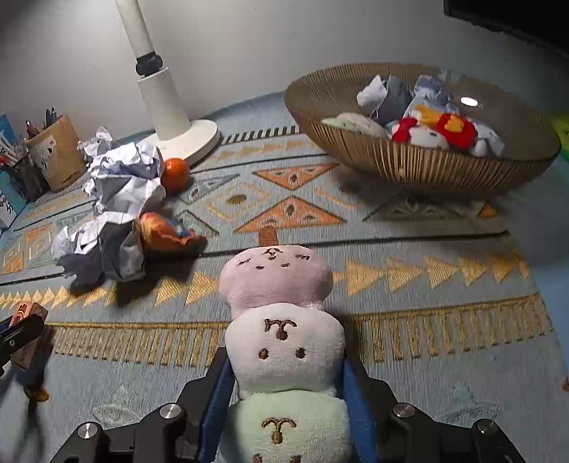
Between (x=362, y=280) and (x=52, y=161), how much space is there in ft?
1.695

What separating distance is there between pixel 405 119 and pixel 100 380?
308 mm

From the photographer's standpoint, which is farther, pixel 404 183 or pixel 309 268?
pixel 404 183

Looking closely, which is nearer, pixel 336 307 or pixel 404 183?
pixel 336 307

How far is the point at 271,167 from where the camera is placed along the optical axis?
291 millimetres

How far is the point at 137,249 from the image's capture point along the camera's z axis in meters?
0.187

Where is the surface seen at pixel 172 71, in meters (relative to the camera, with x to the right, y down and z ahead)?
(-0.170, -0.256, 0.377)

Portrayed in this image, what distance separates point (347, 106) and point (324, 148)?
0.144m

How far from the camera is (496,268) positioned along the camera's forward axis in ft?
0.535

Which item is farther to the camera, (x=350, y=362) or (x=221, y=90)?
(x=221, y=90)

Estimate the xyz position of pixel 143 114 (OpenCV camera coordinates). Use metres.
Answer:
(-0.236, -0.210, 0.426)

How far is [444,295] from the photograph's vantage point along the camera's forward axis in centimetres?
15.7

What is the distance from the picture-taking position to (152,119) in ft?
1.165

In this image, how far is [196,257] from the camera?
214 millimetres

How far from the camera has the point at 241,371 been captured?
0.097 m

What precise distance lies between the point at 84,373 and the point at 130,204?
0.131 m

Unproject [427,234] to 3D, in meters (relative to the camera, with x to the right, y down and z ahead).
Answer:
(0.105, -0.001, 0.195)

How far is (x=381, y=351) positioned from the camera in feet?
0.456

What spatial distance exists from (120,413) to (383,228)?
0.221 metres

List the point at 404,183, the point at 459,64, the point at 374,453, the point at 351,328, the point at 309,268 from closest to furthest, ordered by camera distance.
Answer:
the point at 374,453 → the point at 309,268 → the point at 351,328 → the point at 404,183 → the point at 459,64

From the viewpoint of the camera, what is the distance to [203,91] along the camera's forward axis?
40.4cm

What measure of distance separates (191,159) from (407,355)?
29.5 cm

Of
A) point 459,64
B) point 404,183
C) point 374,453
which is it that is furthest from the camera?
point 459,64
